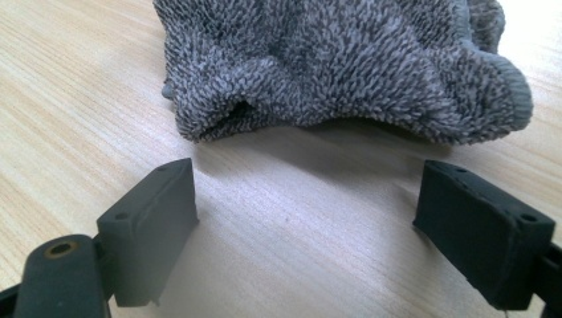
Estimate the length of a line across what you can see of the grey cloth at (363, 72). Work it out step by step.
Physical span ≈ 12.1 cm
Endpoints: (166, 72), (520, 72)
Span in the image = 520 - 166 = 354 px
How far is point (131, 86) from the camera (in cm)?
13.3
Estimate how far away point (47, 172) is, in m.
0.112
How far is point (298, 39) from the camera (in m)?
0.102
